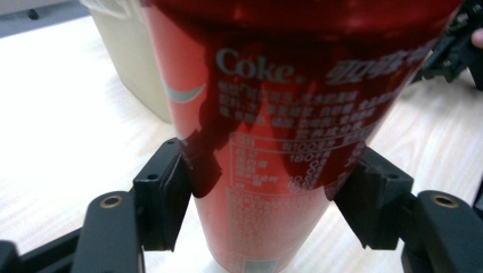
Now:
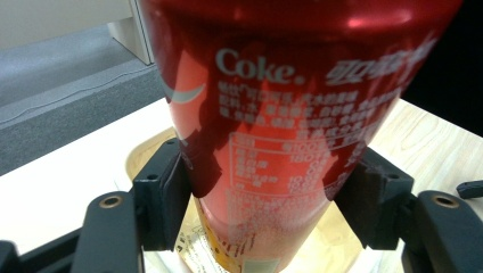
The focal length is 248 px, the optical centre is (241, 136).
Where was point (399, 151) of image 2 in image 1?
hidden
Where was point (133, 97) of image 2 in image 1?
hidden
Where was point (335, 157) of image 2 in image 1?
on the gripper
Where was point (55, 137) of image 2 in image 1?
hidden
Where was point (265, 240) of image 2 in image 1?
moved
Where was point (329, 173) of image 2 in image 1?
on the gripper
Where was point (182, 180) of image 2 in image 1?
on the gripper
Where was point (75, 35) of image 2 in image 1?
[65, 17]
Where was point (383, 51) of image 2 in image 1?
on the gripper
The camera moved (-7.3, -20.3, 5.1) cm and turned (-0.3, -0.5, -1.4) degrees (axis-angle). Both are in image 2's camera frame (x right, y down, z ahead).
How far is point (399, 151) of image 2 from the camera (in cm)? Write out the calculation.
In image 1: hidden, so can't triangulate
Estimated depth ≈ 37.7 cm
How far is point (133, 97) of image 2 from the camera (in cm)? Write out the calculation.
In image 1: hidden, so can't triangulate
Estimated depth ≈ 140.2 cm
